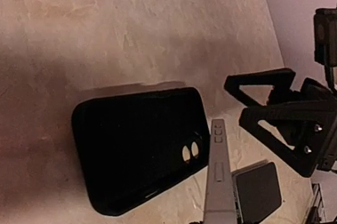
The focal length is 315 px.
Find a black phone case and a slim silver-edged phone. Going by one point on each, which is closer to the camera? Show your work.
Black phone case: at (139, 149), depth ≈ 22.0 cm
Slim silver-edged phone: at (219, 212), depth ≈ 8.0 cm
Depths: 8.0 < 22.0
Closer to the camera: slim silver-edged phone
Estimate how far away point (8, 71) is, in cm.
14.6
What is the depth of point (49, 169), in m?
0.155
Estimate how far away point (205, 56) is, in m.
0.367
